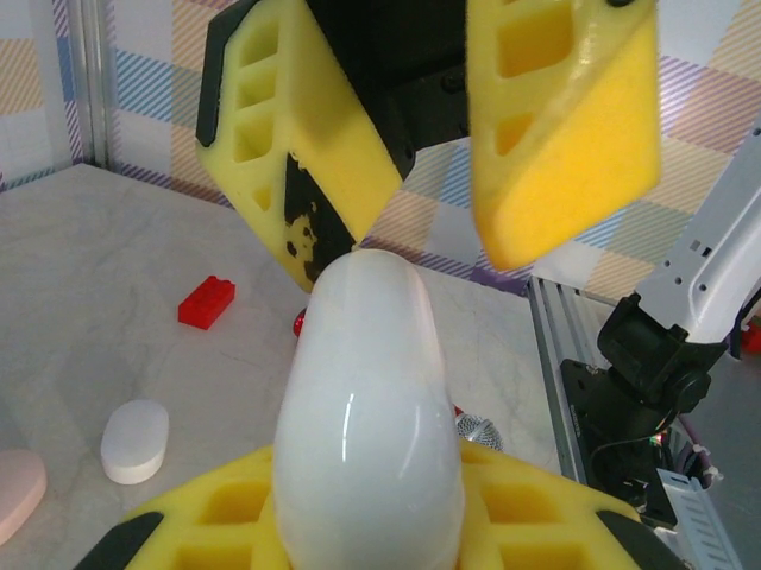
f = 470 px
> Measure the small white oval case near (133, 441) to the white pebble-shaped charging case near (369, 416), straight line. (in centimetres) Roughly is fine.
32 cm
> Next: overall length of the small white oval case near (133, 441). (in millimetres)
60 mm
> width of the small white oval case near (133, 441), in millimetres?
42 mm
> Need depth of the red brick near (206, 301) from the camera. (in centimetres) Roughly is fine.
47 cm
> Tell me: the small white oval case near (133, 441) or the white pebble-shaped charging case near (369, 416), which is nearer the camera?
The white pebble-shaped charging case
